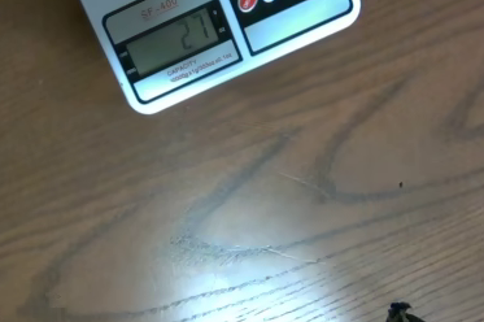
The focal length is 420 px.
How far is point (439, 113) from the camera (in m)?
0.272
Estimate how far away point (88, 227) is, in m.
0.279
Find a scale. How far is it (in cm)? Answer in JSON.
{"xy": [197, 14], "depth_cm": 24.5}
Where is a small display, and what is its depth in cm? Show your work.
Pixel: (186, 37)
Endpoints: (134, 60), (212, 23)
Apparent span = √((212 − 134)² + (60 − 23)²) = 86 px
Real span ≈ 5.1 cm
Distance = focal length × real span / apparent span = 420 × 5.1 / 86 = 24.9 cm
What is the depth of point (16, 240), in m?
0.279
